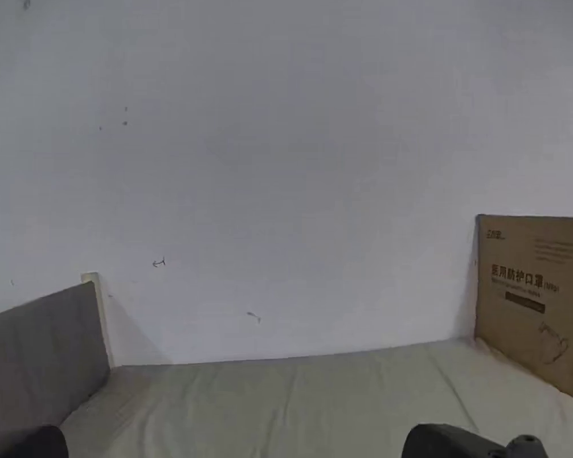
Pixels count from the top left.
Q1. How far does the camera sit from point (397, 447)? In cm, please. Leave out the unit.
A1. 56.6

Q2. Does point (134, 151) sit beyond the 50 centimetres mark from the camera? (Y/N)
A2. Y

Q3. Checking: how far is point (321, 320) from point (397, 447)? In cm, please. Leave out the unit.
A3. 60.7

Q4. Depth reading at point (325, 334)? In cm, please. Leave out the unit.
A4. 115.0

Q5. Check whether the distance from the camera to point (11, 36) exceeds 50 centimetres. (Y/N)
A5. Y

